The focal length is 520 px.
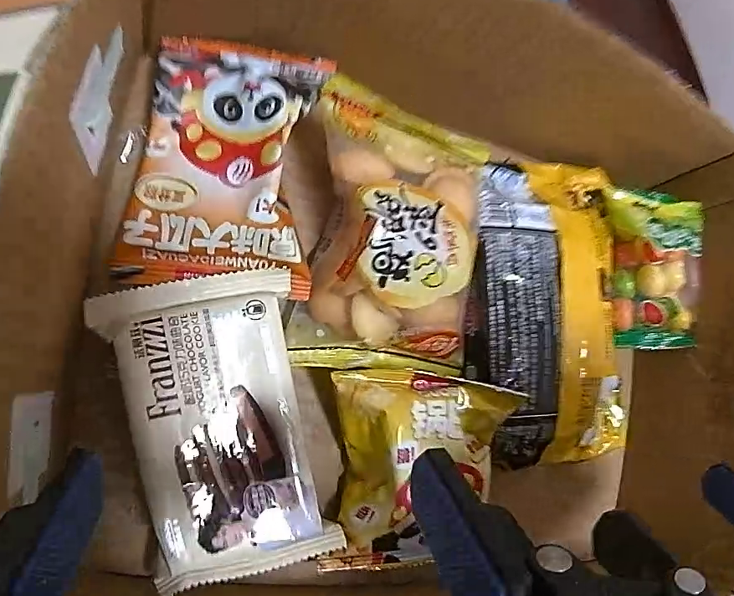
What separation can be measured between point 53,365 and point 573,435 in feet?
0.733

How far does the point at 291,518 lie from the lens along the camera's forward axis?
0.558 feet

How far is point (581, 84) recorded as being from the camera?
0.686 feet

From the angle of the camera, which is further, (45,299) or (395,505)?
(395,505)

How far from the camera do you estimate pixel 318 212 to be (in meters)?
0.205

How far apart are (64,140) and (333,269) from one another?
0.350 ft

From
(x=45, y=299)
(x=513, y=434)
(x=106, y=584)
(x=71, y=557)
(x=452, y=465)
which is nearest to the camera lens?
(x=71, y=557)

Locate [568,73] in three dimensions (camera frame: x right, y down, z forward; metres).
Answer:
(0.095, -0.098, 0.203)

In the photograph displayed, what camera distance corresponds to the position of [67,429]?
162 mm

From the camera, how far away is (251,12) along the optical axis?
17.5 centimetres

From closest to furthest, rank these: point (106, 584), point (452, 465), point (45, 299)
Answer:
point (452, 465), point (45, 299), point (106, 584)

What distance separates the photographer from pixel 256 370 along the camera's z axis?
174 mm

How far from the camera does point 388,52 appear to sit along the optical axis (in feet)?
0.657

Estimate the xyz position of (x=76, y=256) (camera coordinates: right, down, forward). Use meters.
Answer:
(-0.097, -0.015, 0.153)

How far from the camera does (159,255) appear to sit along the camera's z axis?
178mm

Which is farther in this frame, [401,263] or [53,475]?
[401,263]

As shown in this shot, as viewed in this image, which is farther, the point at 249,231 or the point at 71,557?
the point at 249,231

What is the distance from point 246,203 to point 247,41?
0.074 m

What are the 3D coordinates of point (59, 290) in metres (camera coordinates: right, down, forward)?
(-0.094, -0.003, 0.139)

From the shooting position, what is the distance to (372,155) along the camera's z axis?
0.198 metres

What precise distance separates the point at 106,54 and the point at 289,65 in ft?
0.251

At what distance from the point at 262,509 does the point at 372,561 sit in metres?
0.058

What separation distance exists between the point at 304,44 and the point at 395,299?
0.111 metres
